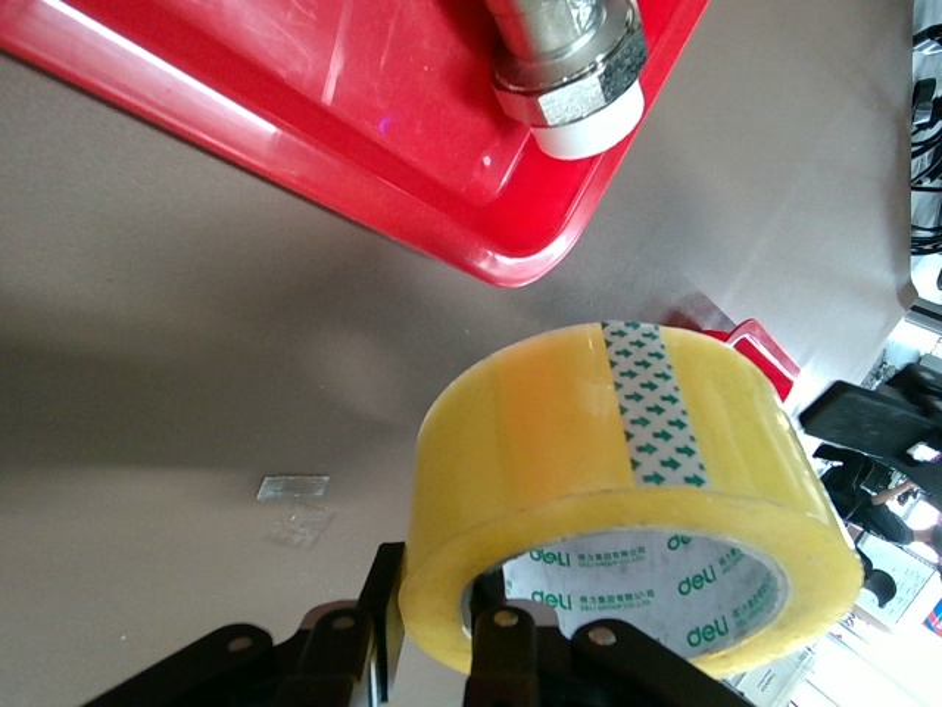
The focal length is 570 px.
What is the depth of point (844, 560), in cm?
11.9
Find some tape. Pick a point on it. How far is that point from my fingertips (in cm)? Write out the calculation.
Where the fingertips would meet: pixel (439, 575), depth ≈ 16.4 cm
Tape: pixel (589, 472), depth ≈ 11.1 cm
Ahead = object depth - fingertip depth = 11.1 - 16.4 = -5.3 cm
Right of the fingertips ≈ 3.2 cm
Down from the fingertips ≈ -4.0 cm
Total distance = √(ahead² + right² + down²) = √((-5.3)² + 3.2² + (-4.0)²) = 7.4 cm
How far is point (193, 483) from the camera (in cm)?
20.4
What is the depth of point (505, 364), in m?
0.140
